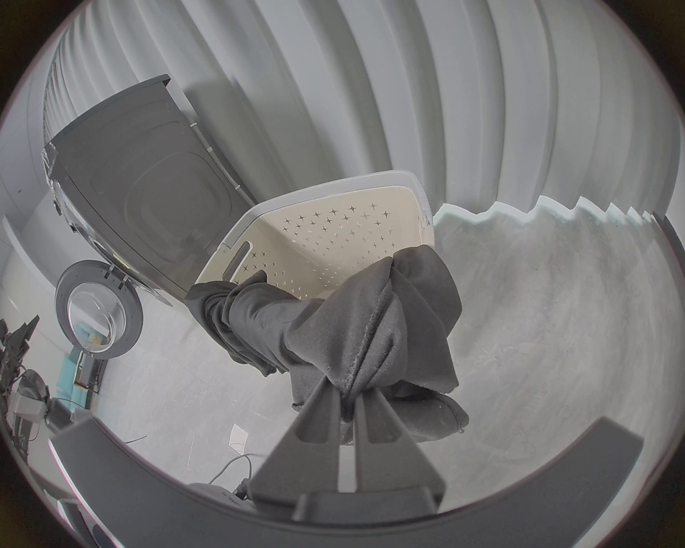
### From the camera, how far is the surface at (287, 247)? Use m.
0.472 m

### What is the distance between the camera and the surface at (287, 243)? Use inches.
18.3 in

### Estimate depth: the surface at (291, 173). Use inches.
23.8 in

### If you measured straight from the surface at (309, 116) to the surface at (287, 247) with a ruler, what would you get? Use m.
0.456 m

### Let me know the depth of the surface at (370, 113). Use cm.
43.5 cm

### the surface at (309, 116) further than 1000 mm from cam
No

